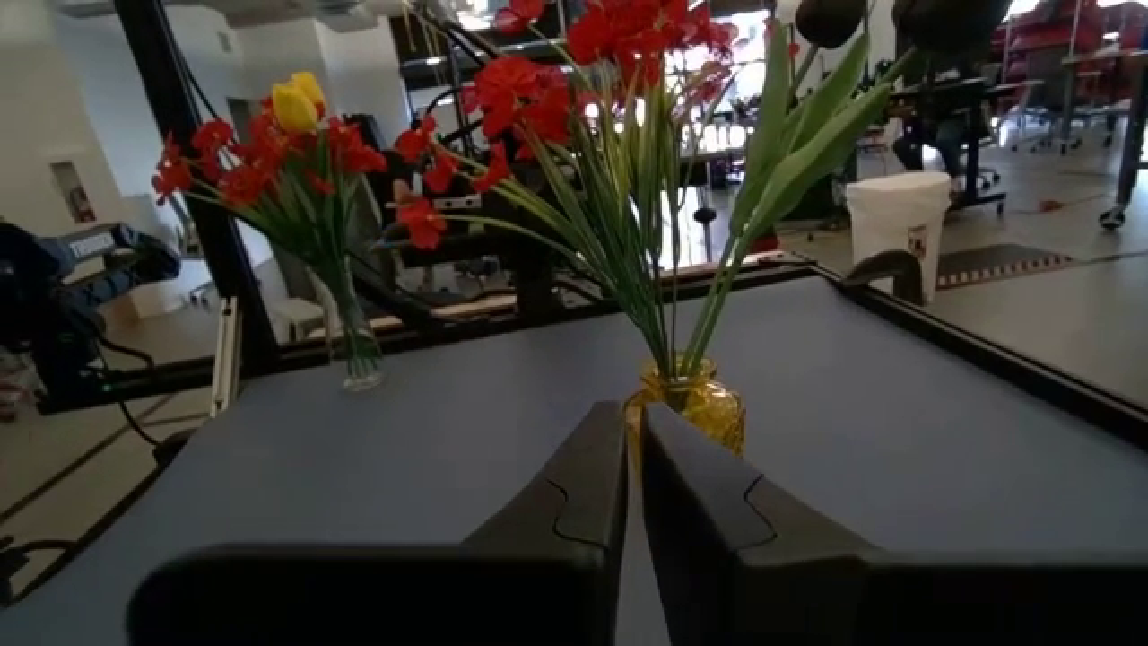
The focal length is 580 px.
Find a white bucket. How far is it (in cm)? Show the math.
Pixel: (895, 214)
Edges: (851, 236), (940, 236)
Size in pixels = 940 − 851 = 89 px
Actual size ≈ 40.4 cm
Depth = focal length × actual size ÷ size in pixels = 580 × 40.4 ÷ 89 = 263.3 cm
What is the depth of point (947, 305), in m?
2.732
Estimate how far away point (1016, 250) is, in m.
3.296
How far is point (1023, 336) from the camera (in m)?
2.325
